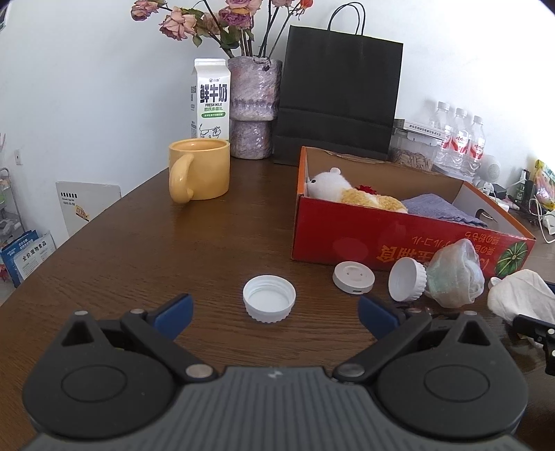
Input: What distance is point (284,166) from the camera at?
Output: Around 564 millimetres
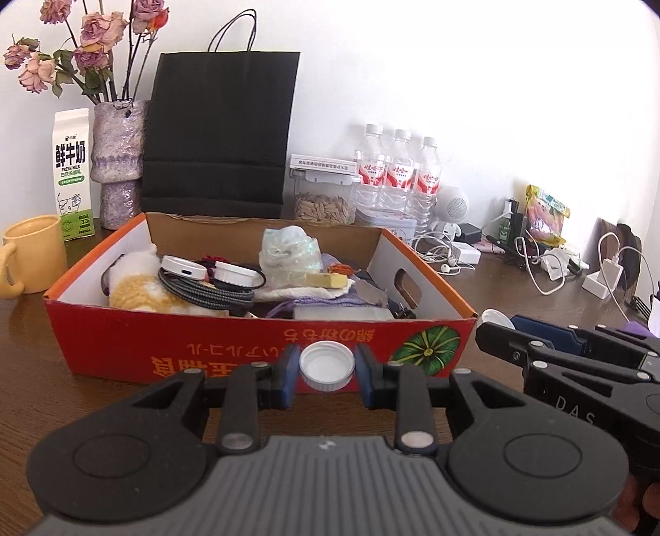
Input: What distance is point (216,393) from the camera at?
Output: Around 91 millimetres
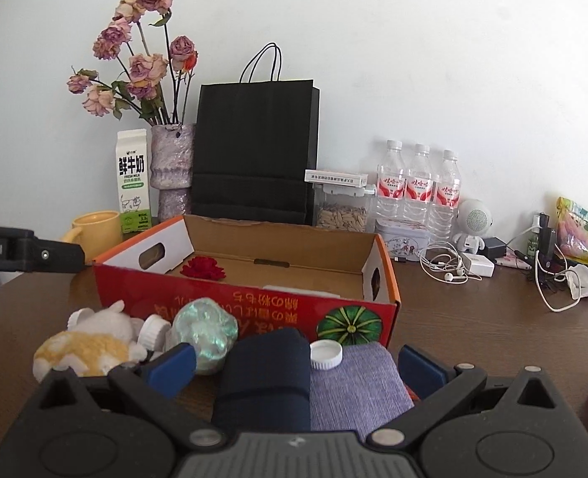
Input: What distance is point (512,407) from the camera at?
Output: Around 53 millimetres
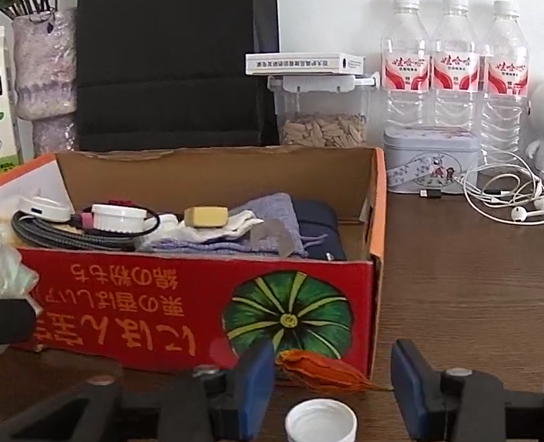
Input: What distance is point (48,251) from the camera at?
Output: Around 226 millimetres
